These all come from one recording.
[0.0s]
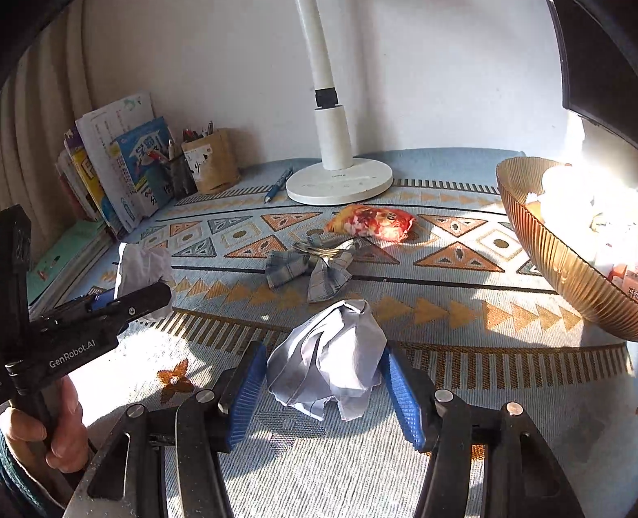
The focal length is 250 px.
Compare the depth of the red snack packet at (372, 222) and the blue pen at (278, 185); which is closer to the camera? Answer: The red snack packet
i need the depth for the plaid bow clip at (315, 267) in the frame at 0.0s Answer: 219 millimeters
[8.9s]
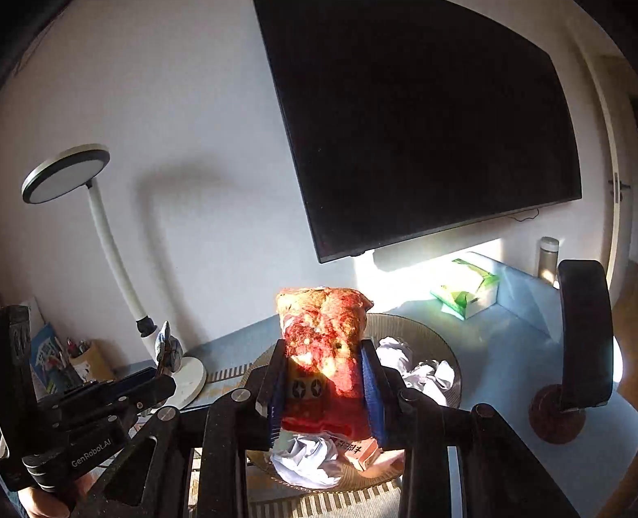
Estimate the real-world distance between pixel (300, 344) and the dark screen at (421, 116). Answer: 408 millimeters
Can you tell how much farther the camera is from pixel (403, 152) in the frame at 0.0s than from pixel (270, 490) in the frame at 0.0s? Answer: 305 millimeters
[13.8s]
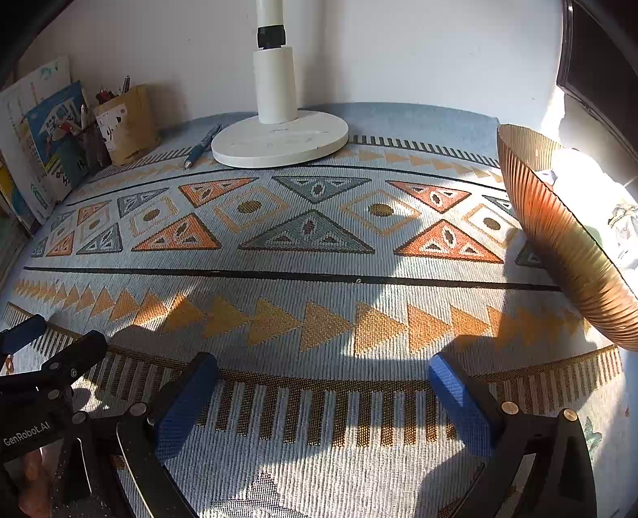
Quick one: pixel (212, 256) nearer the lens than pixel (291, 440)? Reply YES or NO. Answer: NO
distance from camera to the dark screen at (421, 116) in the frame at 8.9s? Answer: 348 millimeters
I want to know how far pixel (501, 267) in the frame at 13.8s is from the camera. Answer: 145 millimeters
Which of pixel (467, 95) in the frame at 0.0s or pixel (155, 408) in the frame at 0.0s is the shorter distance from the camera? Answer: Pixel (155, 408) in the frame at 0.0s
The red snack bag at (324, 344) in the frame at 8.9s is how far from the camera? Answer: 115 millimeters
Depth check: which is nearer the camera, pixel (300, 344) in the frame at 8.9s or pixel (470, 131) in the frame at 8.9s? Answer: Pixel (300, 344) in the frame at 8.9s
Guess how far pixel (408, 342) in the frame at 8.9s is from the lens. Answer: 319 millimeters
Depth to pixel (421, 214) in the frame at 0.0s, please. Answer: 270 millimeters
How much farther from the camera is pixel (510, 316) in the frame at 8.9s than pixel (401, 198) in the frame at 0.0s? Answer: 61 millimeters
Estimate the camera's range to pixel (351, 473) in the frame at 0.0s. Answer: 94 millimeters
